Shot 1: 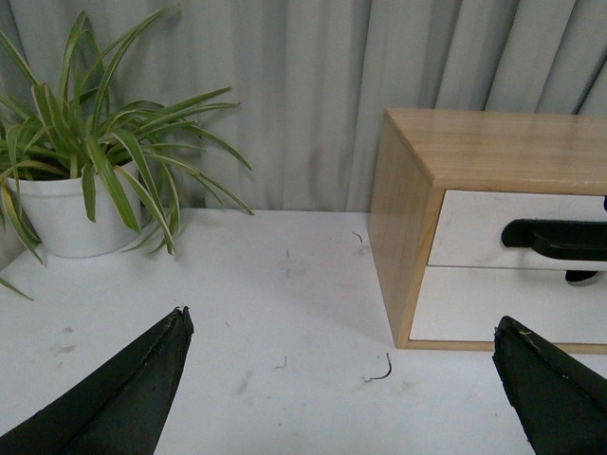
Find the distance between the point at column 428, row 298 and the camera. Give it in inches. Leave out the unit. 15
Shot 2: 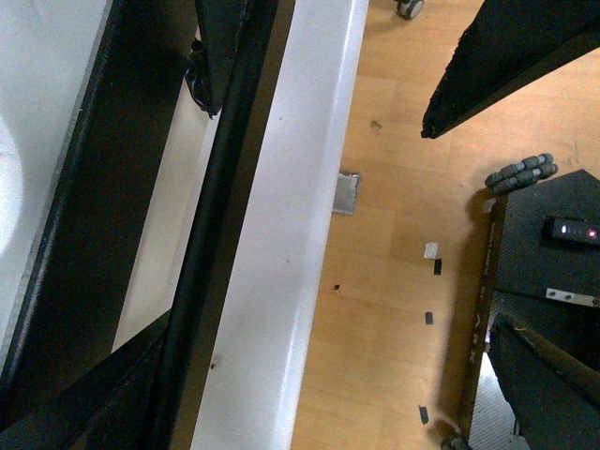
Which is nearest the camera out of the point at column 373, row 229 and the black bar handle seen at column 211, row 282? black bar handle seen at column 211, row 282
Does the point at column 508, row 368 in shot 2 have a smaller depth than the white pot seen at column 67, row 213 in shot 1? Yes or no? yes
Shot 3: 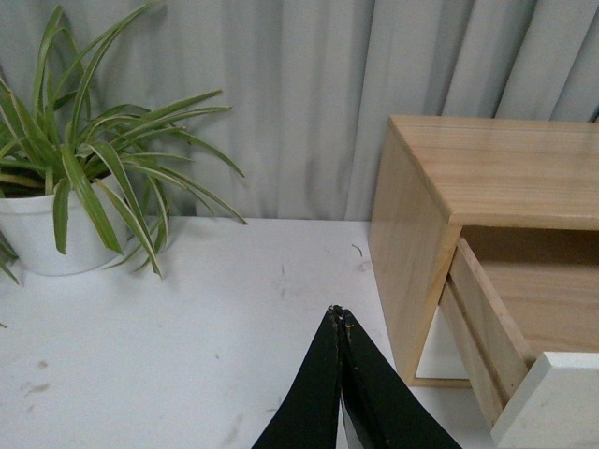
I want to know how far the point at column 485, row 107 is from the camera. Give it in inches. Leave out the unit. 21
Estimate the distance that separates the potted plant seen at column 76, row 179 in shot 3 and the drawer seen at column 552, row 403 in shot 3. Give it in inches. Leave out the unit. 18
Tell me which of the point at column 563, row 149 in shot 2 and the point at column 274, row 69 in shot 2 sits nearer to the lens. point at column 274, row 69 in shot 2
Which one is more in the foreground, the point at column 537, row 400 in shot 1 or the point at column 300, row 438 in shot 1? point at column 537, row 400 in shot 1
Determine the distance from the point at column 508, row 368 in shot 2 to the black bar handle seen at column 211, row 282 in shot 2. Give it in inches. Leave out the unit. 3
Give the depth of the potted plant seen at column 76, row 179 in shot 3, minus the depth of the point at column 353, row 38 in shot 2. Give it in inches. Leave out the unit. 6
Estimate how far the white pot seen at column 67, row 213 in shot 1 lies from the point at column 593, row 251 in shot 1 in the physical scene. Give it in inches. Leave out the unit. 24
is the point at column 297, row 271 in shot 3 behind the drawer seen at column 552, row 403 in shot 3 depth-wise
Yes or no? yes
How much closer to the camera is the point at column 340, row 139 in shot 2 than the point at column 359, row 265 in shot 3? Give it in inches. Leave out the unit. 13
